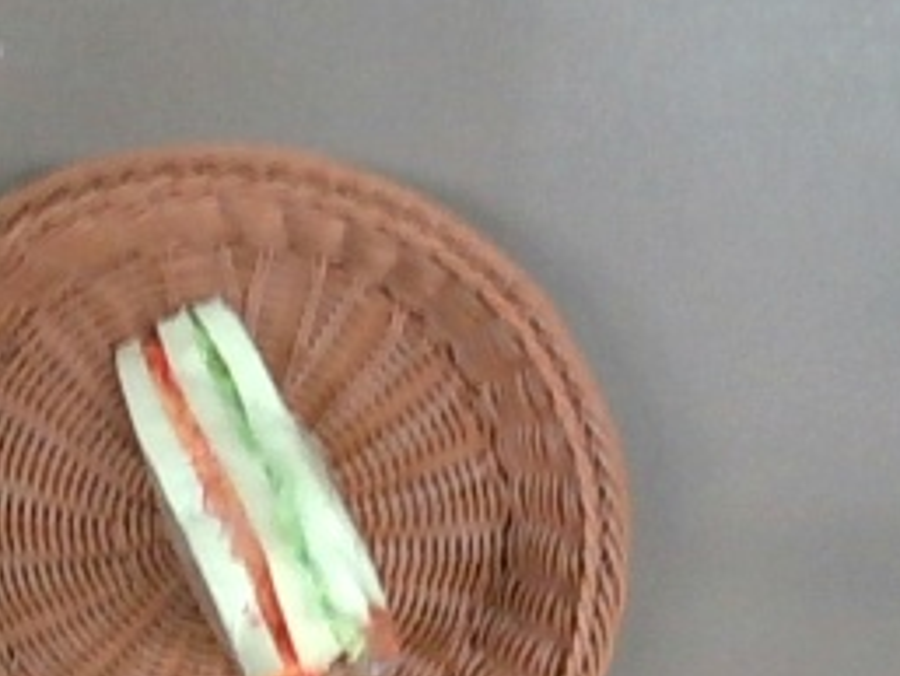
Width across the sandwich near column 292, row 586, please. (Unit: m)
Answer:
0.054m
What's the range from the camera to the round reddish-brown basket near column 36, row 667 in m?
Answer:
0.543m
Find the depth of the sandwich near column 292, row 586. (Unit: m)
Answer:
0.427m
